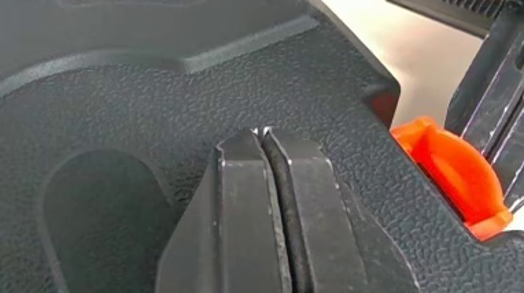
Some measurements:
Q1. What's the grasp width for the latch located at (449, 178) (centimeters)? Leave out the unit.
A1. 1.0

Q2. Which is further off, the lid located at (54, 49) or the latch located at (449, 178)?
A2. lid

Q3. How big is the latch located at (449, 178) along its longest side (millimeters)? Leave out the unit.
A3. 27

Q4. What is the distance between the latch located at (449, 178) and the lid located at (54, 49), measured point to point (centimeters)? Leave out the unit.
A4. 9.1

